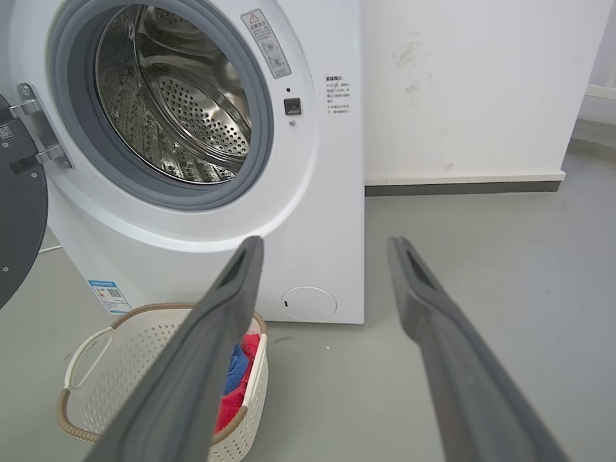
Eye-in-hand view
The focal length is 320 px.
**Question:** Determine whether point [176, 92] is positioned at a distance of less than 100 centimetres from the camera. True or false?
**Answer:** True.

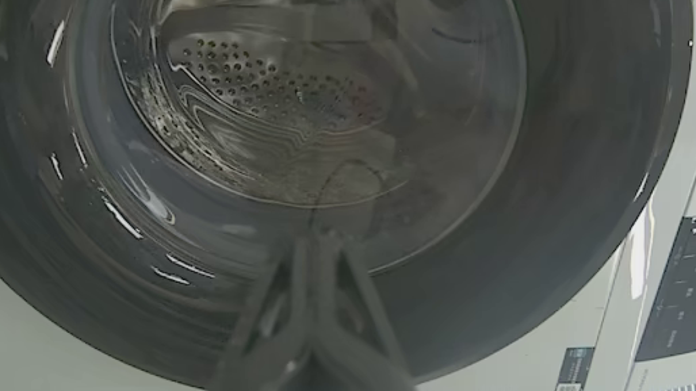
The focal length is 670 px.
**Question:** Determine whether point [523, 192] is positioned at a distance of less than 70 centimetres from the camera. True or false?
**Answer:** True.

